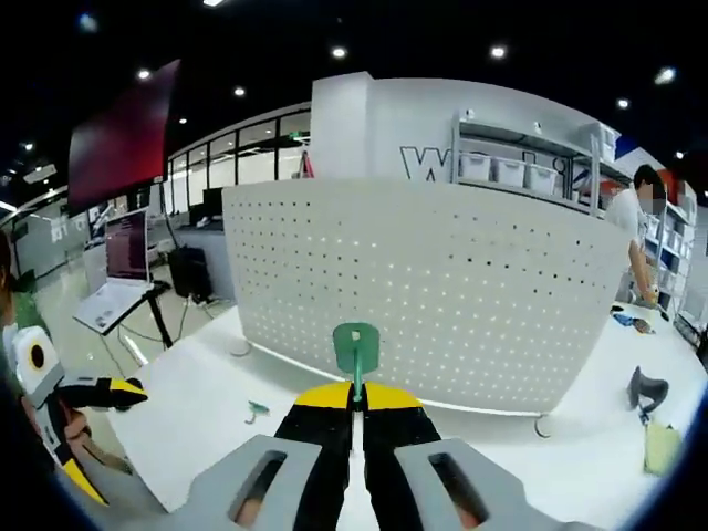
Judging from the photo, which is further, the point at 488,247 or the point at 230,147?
the point at 230,147

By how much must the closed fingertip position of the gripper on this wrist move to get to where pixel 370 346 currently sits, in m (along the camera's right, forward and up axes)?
(-0.004, -0.003, 0.015)

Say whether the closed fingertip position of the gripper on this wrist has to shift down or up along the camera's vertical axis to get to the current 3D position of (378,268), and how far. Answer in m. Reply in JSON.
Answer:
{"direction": "up", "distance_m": 0.063}

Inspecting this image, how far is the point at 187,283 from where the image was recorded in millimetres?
2109

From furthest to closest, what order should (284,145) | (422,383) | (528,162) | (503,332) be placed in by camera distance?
(284,145) > (528,162) > (422,383) > (503,332)

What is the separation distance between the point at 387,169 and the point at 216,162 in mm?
3858

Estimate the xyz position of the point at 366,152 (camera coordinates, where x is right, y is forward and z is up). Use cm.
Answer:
(10.1, 235.5, 135.4)

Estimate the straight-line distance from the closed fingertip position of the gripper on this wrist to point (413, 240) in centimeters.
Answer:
20.0

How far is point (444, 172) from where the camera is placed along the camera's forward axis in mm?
2297

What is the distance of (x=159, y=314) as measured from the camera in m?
0.663

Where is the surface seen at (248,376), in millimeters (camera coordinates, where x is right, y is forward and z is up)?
(-230, 420, -217)

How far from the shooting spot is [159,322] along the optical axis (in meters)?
0.663

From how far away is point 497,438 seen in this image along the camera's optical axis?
0.903ft

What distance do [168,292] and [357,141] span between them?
9.726 feet

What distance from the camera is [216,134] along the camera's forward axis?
12.001 ft

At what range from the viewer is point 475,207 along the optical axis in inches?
9.76

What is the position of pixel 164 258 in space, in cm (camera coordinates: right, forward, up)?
(-347.8, 313.8, 27.6)

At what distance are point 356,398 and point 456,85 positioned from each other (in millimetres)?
3055

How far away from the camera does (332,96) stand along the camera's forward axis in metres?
2.173

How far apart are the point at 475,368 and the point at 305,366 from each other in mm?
339

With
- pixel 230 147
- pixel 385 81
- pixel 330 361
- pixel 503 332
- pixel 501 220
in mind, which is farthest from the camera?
pixel 230 147

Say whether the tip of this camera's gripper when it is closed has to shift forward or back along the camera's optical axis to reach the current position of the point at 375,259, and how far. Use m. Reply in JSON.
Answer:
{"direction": "forward", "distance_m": 0.193}

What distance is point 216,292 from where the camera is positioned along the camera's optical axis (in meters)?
2.261

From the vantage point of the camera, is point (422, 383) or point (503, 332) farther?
point (422, 383)

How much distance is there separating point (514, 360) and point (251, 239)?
1.629ft

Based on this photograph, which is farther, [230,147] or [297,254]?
[230,147]

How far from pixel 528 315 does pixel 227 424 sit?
0.512 meters
